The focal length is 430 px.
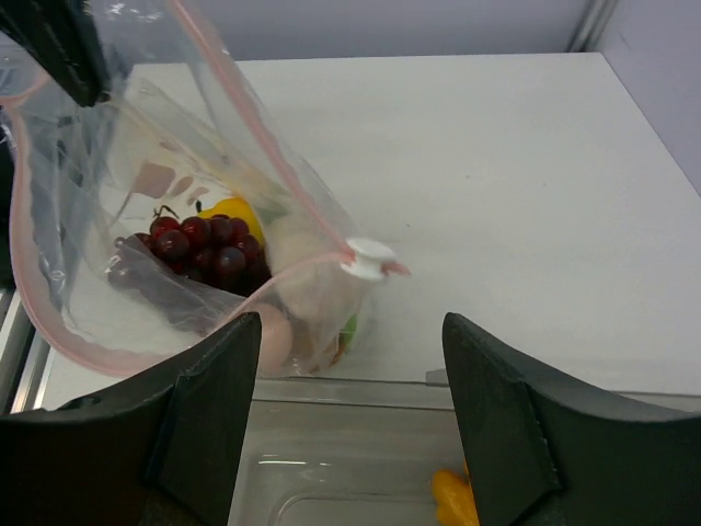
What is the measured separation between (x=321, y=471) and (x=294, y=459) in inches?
0.93

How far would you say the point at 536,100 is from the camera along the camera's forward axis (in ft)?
1.943

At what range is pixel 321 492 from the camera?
32.7cm

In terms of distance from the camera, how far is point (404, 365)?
0.384 metres

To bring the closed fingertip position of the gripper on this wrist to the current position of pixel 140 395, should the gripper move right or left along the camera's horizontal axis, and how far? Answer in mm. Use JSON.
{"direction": "left", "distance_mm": 38}

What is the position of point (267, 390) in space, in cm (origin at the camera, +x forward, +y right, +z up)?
(28.5, -5.8, -8.2)

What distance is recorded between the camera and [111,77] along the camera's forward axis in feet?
0.548

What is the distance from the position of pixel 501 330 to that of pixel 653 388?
0.461ft

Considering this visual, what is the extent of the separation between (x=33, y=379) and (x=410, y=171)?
0.429 meters

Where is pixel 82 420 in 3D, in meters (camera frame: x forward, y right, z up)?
(0.057, -0.037, -0.020)

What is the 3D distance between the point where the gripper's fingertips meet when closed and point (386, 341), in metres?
0.253

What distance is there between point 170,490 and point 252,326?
6.7cm

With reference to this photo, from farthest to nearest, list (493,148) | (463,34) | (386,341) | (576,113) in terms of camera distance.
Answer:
(463,34) → (576,113) → (493,148) → (386,341)

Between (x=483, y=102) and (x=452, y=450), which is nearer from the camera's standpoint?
(x=452, y=450)

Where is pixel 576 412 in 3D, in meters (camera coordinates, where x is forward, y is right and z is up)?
(0.065, 0.034, -0.022)

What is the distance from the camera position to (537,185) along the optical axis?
50.7cm

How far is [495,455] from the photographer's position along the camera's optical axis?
0.096m

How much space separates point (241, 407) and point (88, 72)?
137 mm

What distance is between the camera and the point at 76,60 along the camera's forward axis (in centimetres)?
15.5

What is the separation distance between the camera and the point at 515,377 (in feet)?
0.291

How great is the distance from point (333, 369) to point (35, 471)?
1.103ft

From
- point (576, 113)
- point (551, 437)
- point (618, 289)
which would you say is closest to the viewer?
point (551, 437)

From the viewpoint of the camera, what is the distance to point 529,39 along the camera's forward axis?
0.688 meters

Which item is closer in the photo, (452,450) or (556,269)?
(452,450)

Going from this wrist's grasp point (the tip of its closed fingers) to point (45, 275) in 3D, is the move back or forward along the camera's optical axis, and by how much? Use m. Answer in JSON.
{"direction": "forward", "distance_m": 0.029}

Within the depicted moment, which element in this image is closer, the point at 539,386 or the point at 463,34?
the point at 539,386

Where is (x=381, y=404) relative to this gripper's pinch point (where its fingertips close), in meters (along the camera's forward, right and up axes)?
(0.134, 0.019, -0.071)
